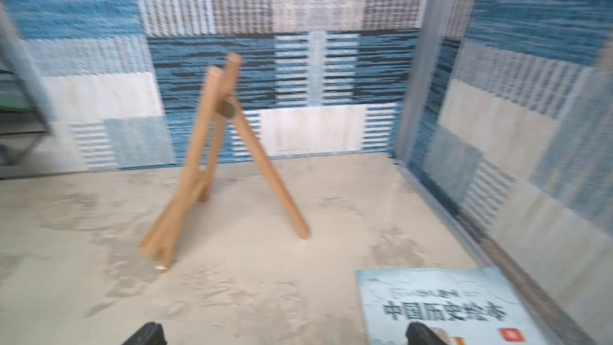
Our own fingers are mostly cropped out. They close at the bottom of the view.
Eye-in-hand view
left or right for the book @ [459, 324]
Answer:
right
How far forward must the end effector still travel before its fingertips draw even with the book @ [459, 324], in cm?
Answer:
15.1 centimeters
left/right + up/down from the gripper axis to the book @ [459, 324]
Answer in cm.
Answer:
20.7 centimeters to the right; 18.3 centimeters down
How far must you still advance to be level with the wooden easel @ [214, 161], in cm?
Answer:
36.3 centimeters
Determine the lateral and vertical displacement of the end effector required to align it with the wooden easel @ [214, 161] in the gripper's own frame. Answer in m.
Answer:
0.124 meters to the left; 0.072 meters down
